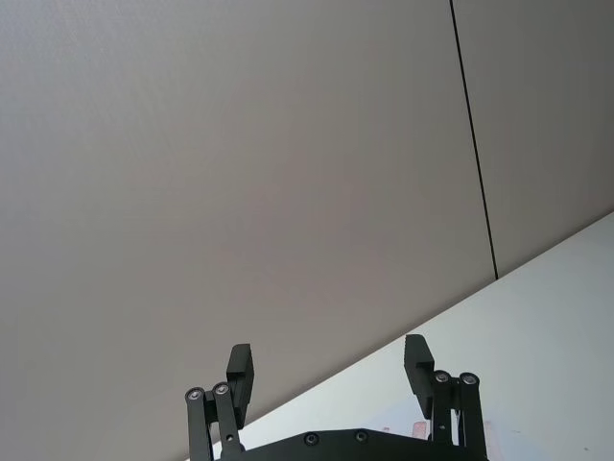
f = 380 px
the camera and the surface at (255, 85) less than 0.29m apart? nope
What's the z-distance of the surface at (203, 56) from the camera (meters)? ~0.344m
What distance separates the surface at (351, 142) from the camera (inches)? ~16.9in
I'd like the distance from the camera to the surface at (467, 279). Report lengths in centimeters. ~55.9cm
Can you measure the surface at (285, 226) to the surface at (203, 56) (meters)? ~0.183m
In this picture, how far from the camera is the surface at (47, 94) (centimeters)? ~29.8cm
